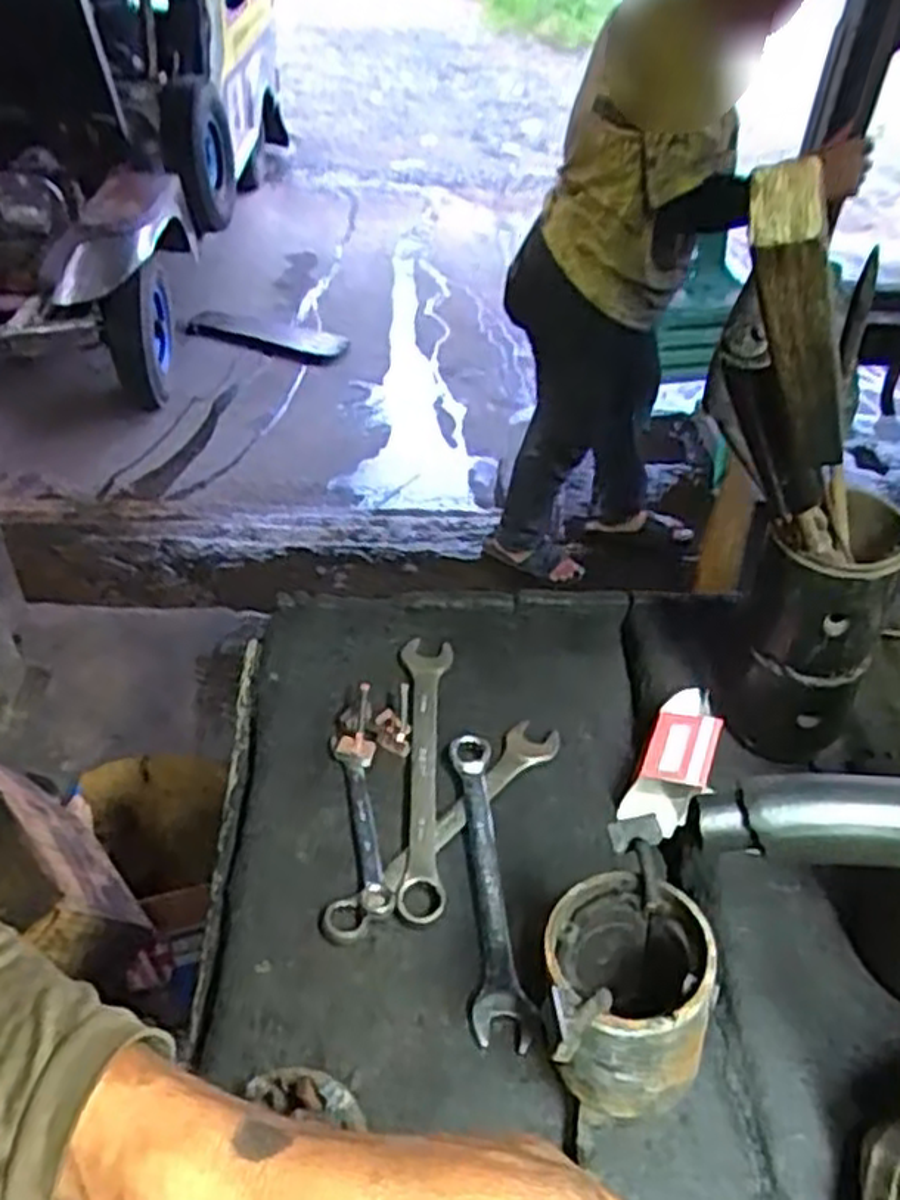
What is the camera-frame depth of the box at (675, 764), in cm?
60.9
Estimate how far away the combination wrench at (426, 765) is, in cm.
61.6
